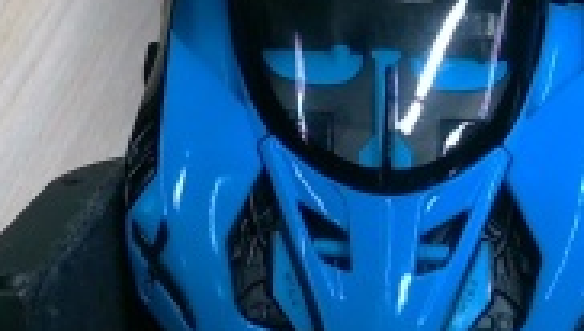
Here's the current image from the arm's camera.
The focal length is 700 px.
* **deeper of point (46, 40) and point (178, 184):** Point (46, 40).
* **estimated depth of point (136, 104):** 121 millimeters.
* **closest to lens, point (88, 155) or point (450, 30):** Point (450, 30).
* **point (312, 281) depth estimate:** 76 millimeters.
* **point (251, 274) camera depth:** 77 millimeters.
